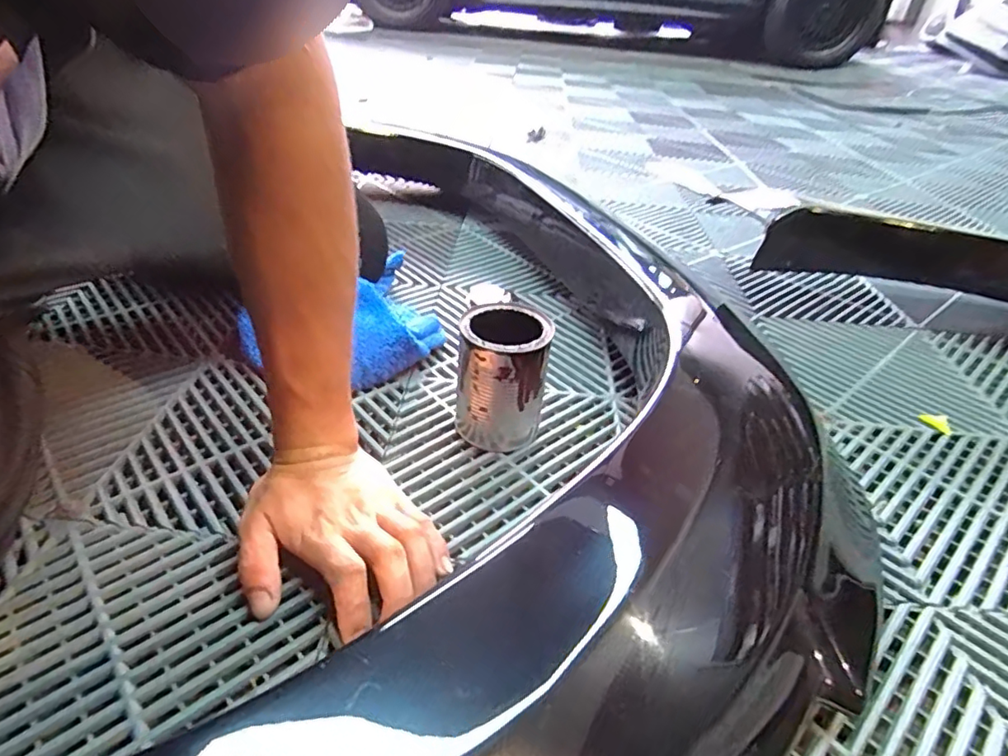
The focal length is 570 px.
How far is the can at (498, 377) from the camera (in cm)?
47.2
